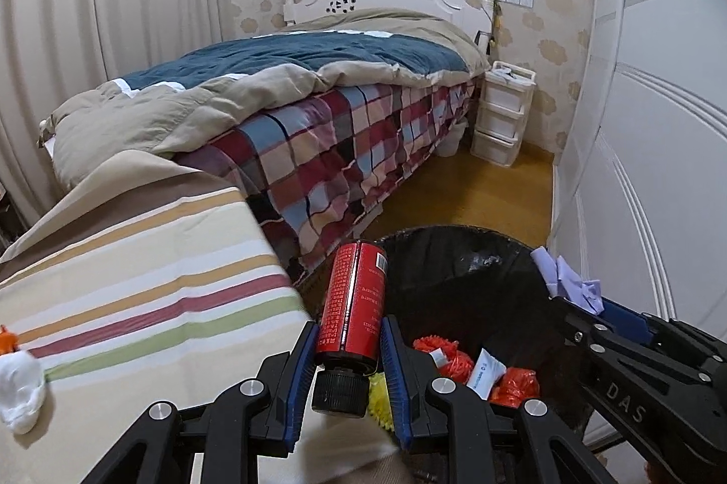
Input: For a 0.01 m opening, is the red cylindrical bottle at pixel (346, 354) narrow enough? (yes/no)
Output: No.
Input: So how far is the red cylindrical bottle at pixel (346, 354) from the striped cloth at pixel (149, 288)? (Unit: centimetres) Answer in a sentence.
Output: The distance from the red cylindrical bottle at pixel (346, 354) to the striped cloth at pixel (149, 288) is 15.7 cm.
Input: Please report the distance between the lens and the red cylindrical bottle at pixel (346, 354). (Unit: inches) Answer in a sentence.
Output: The red cylindrical bottle at pixel (346, 354) appears at a camera distance of 4.0 in.
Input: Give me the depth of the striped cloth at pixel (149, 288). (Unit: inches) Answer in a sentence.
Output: Measured from the camera, the striped cloth at pixel (149, 288) is 7.1 in away.
